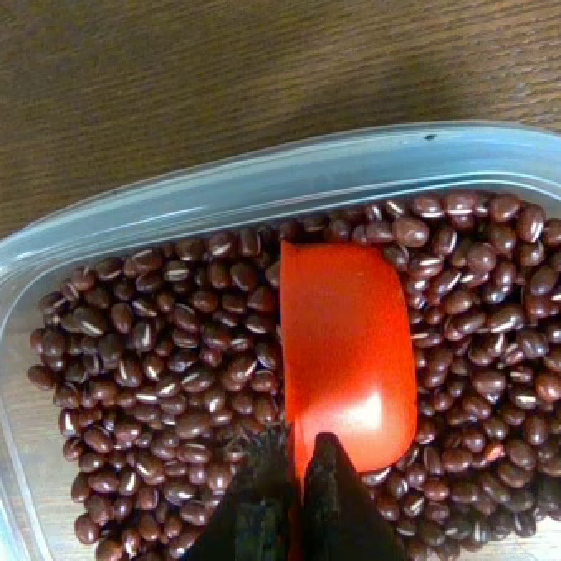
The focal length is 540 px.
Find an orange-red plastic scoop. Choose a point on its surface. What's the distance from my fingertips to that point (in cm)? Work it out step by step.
Where the fingertips would meet: pixel (305, 459), depth ≈ 9.5 cm
Orange-red plastic scoop: pixel (346, 326), depth ≈ 11.3 cm
Ahead = object depth - fingertip depth = 11.3 - 9.5 = 1.8 cm
Right of the fingertips ≈ 0.9 cm
Down from the fingertips ≈ -2.1 cm
Straight-line distance = √(ahead² + right² + down²) = √(1.8² + 0.9² + (-2.1)²) = 2.9 cm
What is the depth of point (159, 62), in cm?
17.5
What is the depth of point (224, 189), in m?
0.105
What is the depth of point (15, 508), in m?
0.130
